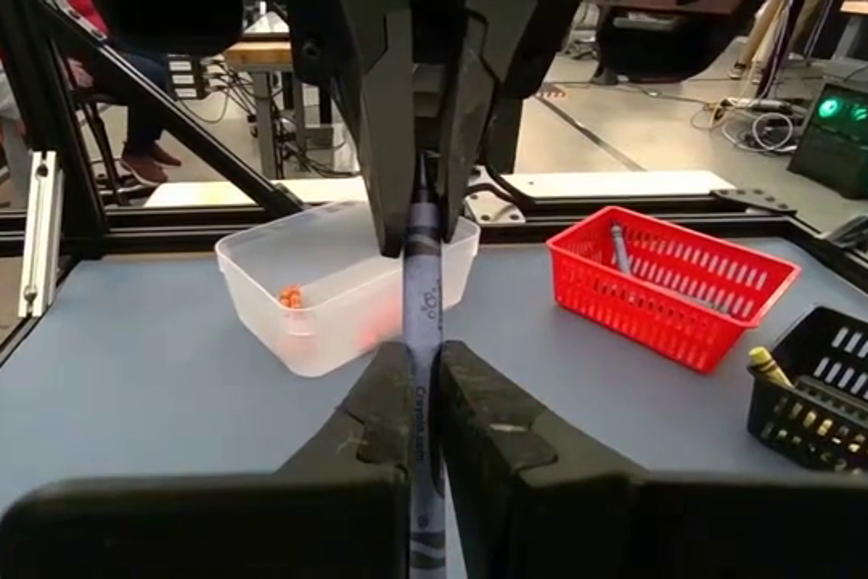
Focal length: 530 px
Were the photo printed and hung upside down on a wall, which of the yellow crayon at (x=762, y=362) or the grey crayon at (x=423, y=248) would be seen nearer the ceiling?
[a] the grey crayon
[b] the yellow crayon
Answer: [b] the yellow crayon
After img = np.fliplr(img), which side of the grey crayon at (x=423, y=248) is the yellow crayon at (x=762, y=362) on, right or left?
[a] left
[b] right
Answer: [a] left
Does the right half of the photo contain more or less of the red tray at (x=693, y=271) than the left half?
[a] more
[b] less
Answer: [a] more
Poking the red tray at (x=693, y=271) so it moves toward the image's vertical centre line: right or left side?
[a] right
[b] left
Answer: [a] right
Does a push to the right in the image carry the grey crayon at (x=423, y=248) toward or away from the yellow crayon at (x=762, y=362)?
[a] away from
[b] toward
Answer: [b] toward
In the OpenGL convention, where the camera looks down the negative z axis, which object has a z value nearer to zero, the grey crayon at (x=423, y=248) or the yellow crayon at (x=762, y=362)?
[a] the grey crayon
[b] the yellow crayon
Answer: [a] the grey crayon
